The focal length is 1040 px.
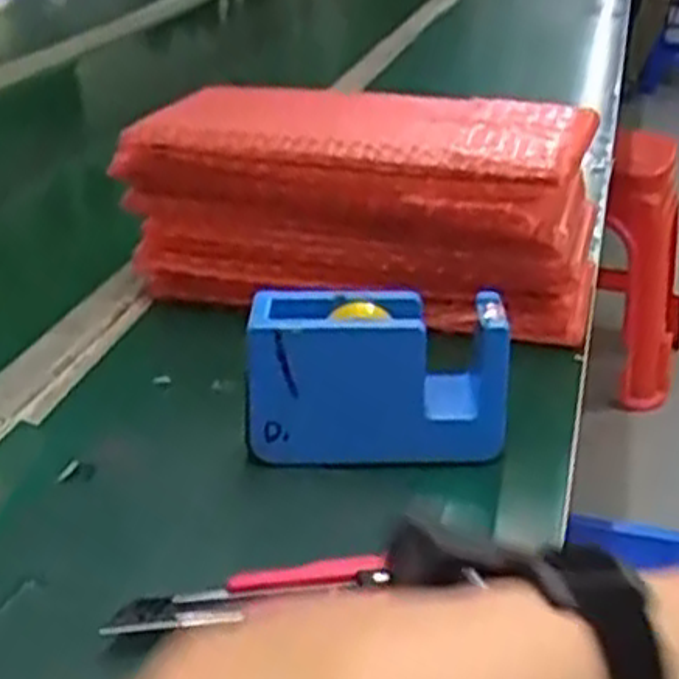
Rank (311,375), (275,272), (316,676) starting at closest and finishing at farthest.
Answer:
1. (316,676)
2. (311,375)
3. (275,272)

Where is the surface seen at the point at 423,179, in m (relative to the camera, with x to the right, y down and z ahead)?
(0.049, -0.093, 0.603)

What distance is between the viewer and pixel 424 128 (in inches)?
24.41

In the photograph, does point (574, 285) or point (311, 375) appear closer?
point (311, 375)

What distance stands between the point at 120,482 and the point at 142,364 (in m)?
0.13

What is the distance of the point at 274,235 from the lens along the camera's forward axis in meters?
0.66

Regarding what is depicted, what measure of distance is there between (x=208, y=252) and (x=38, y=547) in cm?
26.0

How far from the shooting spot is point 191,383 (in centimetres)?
61.4

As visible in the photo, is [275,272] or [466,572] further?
[275,272]

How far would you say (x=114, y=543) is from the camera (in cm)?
47.2

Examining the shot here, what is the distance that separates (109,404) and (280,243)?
14.8 centimetres

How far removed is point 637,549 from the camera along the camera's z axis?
41.94 inches

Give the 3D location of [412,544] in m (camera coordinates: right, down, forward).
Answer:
(0.023, 0.065, 0.325)

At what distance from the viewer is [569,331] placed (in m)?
0.64

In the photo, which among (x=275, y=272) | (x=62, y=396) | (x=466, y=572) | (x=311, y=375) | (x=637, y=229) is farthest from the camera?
(x=637, y=229)

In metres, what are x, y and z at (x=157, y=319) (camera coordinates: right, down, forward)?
(-0.118, -0.013, 0.681)

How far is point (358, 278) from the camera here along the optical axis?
2.161ft

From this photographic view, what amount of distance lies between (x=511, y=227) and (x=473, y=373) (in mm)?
96

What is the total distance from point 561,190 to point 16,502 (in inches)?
13.07

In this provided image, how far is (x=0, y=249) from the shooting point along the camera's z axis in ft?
2.18

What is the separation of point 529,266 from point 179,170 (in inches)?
8.95

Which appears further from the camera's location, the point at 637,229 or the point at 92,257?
the point at 637,229

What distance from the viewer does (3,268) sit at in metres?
0.67
